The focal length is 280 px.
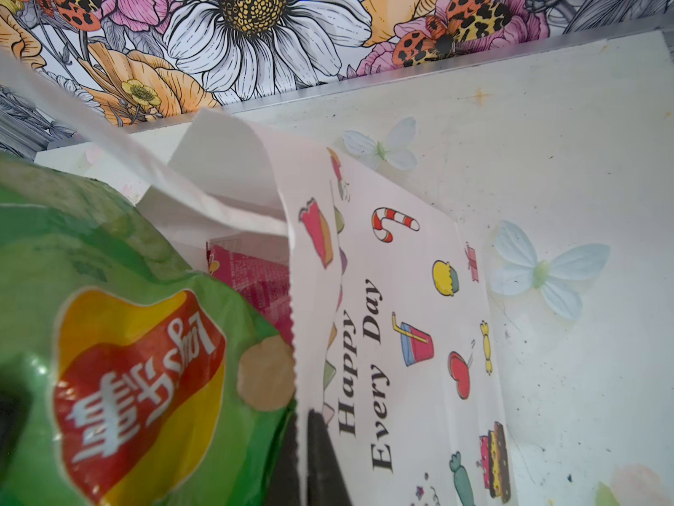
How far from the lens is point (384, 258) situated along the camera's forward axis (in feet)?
0.59

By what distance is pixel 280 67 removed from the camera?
0.48 meters

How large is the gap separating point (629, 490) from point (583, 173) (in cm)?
29.7

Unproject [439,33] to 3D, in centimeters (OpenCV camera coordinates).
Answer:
(14.4, -29.5, 44.5)

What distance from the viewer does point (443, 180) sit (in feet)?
1.29

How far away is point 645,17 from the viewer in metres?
0.44

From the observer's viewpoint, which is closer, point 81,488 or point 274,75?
point 81,488

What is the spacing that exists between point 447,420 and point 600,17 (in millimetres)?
544

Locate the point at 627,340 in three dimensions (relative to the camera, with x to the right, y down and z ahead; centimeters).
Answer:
(27.9, 8.0, 30.6)

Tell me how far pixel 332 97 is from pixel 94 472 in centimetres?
50.5

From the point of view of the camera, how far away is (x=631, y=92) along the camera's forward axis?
0.39 meters

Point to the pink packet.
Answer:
(255, 276)

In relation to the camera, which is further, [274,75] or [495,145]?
[274,75]

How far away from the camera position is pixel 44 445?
0.06 meters

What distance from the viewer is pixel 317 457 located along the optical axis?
67 millimetres

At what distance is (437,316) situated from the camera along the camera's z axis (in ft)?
0.69

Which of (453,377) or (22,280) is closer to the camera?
(22,280)

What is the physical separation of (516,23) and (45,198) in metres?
0.57
